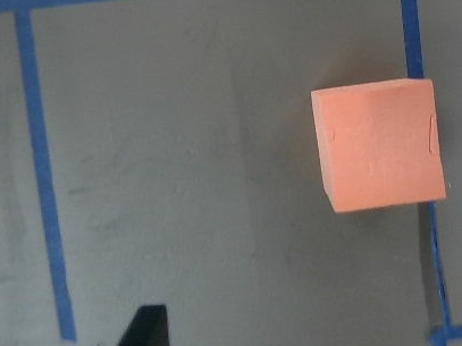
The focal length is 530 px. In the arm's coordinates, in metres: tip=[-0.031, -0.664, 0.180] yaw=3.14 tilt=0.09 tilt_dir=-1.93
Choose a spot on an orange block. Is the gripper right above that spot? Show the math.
Orange block: pixel (378, 126)
Where the gripper would land: (299, 211)
Error right in the picture ≈ 0.038 m
Error up in the picture ≈ 0.054 m
Picture right, in the arm's axes = (cos(yaw), sin(yaw)) = (cos(3.14), sin(3.14)) = (-1.000, 0.002)
Picture up, in the arm's axes = (-sin(yaw), cos(yaw)) = (-0.002, -1.000)
Move = error right × picture right + error up × picture up = 0.038 × (-1.000, 0.002) + 0.054 × (-0.002, -1.000) = (-0.038, -0.054) m
Goal = tip + move = (-0.031, -0.664) + (-0.038, -0.054) = (-0.069, -0.718) m
Length of the move = √((-0.038)² + (-0.054)²) = 0.066 m
Lined up (within 0.02 m)? 0.066 ≥ 0.02, so no
